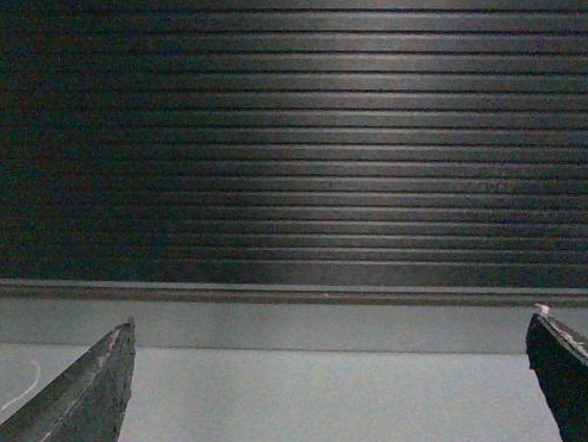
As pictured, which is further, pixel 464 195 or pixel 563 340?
pixel 464 195

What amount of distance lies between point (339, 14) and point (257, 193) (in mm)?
242

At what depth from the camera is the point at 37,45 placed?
539mm

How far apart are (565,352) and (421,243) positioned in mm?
625

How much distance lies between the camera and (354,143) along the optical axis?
0.60 m

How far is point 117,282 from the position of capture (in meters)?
0.71

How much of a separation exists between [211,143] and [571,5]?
43.3cm

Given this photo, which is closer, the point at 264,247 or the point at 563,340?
the point at 563,340

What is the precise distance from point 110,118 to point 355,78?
0.30 metres

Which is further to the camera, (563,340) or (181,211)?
(181,211)

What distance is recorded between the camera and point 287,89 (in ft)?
1.87

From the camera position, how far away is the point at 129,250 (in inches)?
26.87

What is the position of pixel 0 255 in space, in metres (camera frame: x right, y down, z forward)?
(-0.451, 0.053, 0.718)

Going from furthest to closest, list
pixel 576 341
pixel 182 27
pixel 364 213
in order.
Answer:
1. pixel 364 213
2. pixel 182 27
3. pixel 576 341

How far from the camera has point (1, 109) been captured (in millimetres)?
574

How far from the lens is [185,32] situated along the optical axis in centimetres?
53.8

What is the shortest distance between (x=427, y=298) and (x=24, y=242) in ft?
1.94

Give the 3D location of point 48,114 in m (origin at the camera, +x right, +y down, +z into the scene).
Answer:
(-0.303, -0.131, 0.581)

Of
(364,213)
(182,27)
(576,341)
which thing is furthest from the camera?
(364,213)

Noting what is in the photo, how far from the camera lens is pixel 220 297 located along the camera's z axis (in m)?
0.65

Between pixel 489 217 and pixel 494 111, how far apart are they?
0.15 meters

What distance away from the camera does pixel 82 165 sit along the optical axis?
0.61 metres

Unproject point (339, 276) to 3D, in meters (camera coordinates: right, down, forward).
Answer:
(0.068, 0.083, 0.711)
